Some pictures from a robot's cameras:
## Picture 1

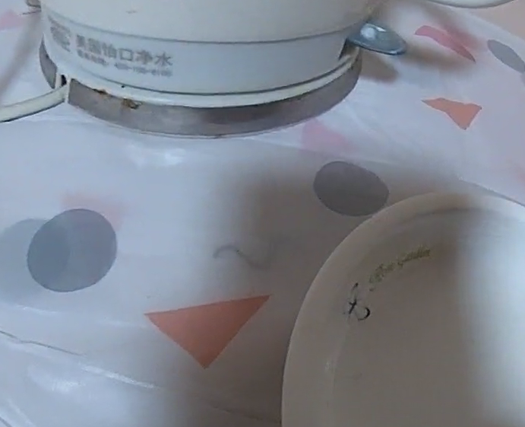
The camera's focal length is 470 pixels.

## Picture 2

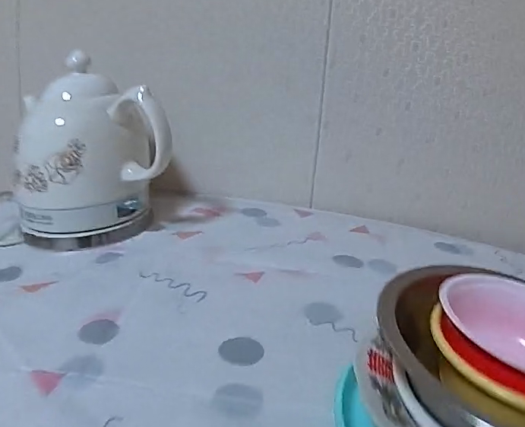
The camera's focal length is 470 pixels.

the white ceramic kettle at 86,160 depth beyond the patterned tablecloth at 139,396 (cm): 17.3
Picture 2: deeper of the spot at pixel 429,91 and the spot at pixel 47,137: spot at pixel 429,91
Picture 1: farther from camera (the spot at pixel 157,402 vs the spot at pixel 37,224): spot at pixel 37,224
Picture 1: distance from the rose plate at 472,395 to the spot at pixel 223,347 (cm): 8.3
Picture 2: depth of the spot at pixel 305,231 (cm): 50.6
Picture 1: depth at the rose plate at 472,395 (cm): 13.3
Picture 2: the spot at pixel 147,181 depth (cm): 48.1
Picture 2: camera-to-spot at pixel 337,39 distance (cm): 51.9
